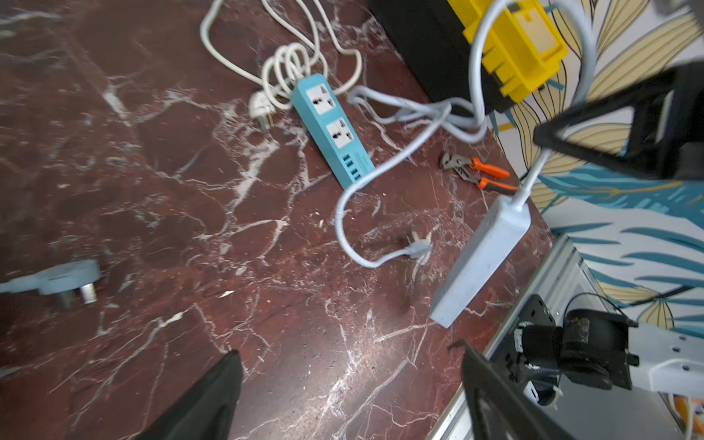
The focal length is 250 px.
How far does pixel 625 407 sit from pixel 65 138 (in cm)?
102.5

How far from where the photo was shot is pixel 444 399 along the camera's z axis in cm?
36.0

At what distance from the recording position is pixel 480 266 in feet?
0.823

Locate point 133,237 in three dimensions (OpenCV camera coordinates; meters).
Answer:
(-0.232, 0.019, 0.262)

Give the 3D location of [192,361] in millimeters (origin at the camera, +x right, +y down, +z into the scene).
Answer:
(-165, 139, 255)

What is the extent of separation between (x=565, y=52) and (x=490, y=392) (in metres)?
0.586

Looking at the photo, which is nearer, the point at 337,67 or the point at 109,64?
the point at 109,64

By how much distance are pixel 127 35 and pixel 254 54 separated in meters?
0.153

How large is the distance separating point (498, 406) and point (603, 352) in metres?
0.384

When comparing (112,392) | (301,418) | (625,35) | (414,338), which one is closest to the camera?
(112,392)

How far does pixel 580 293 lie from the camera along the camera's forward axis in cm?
56.8

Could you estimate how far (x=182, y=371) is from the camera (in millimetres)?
250

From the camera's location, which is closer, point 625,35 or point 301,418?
point 301,418

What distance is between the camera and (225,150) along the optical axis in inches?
12.82

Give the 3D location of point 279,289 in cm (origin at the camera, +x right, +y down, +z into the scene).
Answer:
(-9.0, 8.3, 30.8)

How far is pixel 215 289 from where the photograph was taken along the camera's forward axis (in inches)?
11.04

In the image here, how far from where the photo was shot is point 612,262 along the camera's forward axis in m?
0.569

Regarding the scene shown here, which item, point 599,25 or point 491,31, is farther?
point 599,25

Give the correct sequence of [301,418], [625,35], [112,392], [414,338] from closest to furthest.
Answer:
1. [112,392]
2. [301,418]
3. [414,338]
4. [625,35]

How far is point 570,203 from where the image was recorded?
0.579 meters

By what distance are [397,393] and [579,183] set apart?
0.576 meters

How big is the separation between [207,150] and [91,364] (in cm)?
23.3

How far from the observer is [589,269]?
0.611 metres
